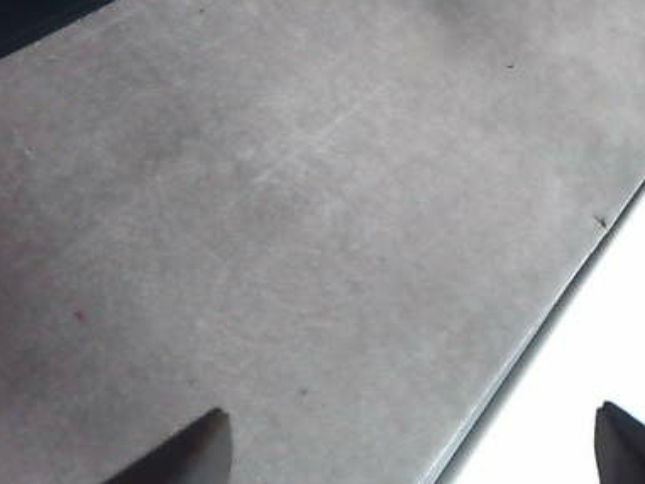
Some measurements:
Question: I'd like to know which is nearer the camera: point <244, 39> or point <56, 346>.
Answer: Point <56, 346>

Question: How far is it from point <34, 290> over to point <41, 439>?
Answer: 5.6 centimeters

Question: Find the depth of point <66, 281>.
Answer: 31.1 centimeters

